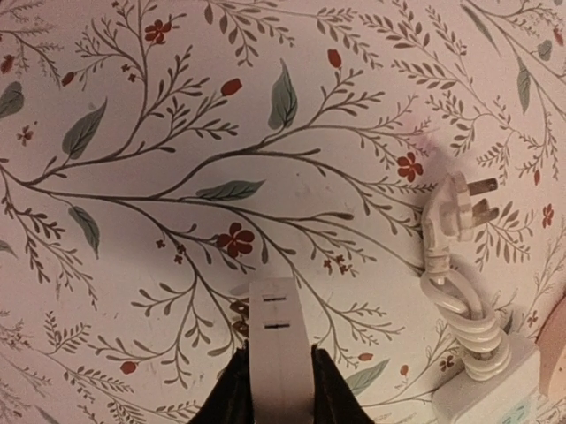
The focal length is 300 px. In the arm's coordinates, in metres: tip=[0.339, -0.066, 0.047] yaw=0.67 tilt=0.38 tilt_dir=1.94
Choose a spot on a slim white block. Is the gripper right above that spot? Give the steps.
Slim white block: pixel (272, 327)
Going straight down, the gripper lands at: (281, 360)
Offset right in the image ≈ -0.004 m
Offset up in the image ≈ 0.018 m
Image right, in the arm's axes = (cos(yaw), sin(yaw)) = (cos(0.67), sin(0.67)) = (0.784, 0.621)
Image up, in the arm's axes = (-sin(yaw), cos(yaw)) = (-0.621, 0.784)
Move = offset right × image right + offset up × image up = -0.004 × (0.784, 0.621) + 0.018 × (-0.621, 0.784) = (-0.014, 0.012) m
Target = tip + move = (0.339, -0.066) + (-0.014, 0.012) = (0.325, -0.054) m
Length of the move = √((-0.014)² + 0.012²) = 0.018 m
Lined up (within 0.02 m)? 0.018 < 0.02, so yes
